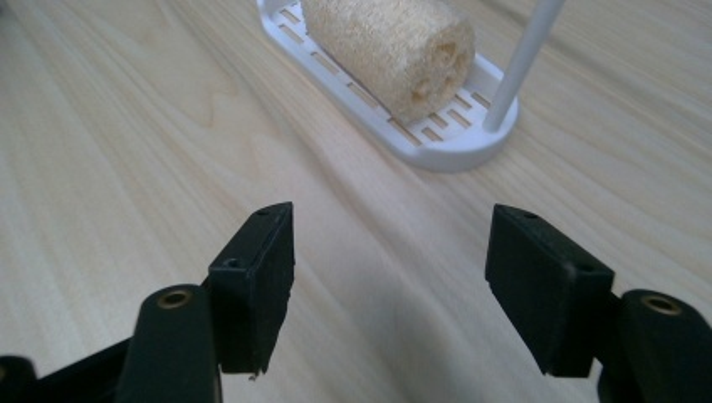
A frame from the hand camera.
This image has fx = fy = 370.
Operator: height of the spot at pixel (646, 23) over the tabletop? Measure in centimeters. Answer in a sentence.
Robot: It's 0.0 centimetres up.
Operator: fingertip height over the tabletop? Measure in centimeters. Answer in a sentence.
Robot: The drop is 4.2 centimetres.
